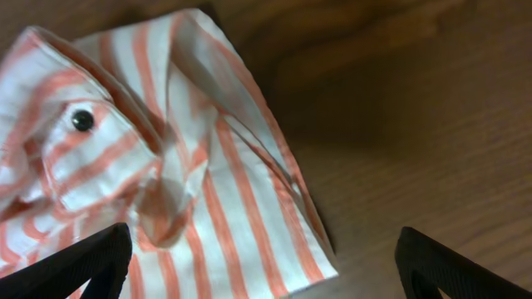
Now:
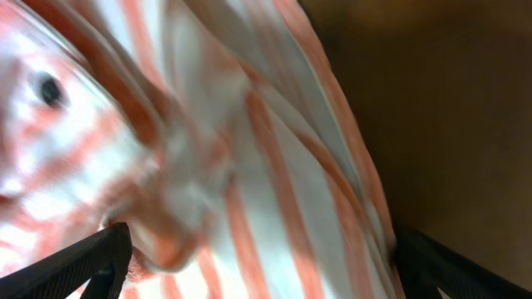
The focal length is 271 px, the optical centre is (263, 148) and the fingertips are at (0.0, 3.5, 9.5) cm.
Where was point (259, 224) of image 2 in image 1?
[224, 202]
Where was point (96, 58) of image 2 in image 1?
[118, 99]
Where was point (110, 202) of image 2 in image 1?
[124, 195]
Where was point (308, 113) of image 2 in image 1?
[256, 133]
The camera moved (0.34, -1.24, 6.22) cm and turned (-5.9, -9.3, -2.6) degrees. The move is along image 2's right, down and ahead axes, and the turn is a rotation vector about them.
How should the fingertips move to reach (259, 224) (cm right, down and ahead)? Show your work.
Same point in image 1: (224, 202)
Lens distortion: small
With the camera's turn undone = (224, 202) rotated by (5.9, 9.3, 2.6) degrees = (267, 172)
Disparity in y = 172 - 224 = -52 px
Pixels from centre = 172 - 148 = 24 px
Depth = (focal length × move down - pixels from centre × move ahead) / disparity = (271 × (-1.24) - 24 × 6.22) / (-52) = (-336.04 - 149.28) / (-52) = -485.32 / (-52) = 9.3 cm
Right of the camera = (x - centre x) × depth / focal length = (259 - 263) × 9.3 / 271 = -0.1 cm
Down from the camera = (y - centre y) × depth / focal length = (224 - 148) × 9.3 / 271 = 2.6 cm
From the fingertips = (right, down, depth) - fingertips = (-0.1, 2.6, 9.3) - (0.0, 3.5, 9.5) = (-0.1, -0.9, -0.2) cm
If I closed now, would that point be between the fingertips? yes
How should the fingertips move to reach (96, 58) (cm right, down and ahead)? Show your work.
Same point in image 1: (118, 99)
Lens distortion: small
With the camera's turn undone = (118, 99) rotated by (5.9, 9.3, 2.6) degrees = (171, 69)
Disparity in x = 171 - 96 = 75 px
Pixels from centre = 171 - 263 = -92 px
Depth = (focal length × move right - pixels from centre × move ahead) / disparity = (271 × 0.34 - (-92) × 6.22) / 75 = (92.14 - (-572.24)) / 75 = 664.38 / 75 = 8.9 cm
Right of the camera = (x - centre x) × depth / focal length = (96 - 263) × 8.9 / 271 = -5.5 cm
Down from the camera = (y - centre y) × depth / focal length = (58 - 148) × 8.9 / 271 = -3.0 cm
From the fingertips = (right, down, depth) - fingertips = (-5.5, -3.0, 8.9) - (0.0, 3.5, 9.5) = (-5.5, -6.5, -0.6) cm
If I closed now, would that point be between the fingertips? no
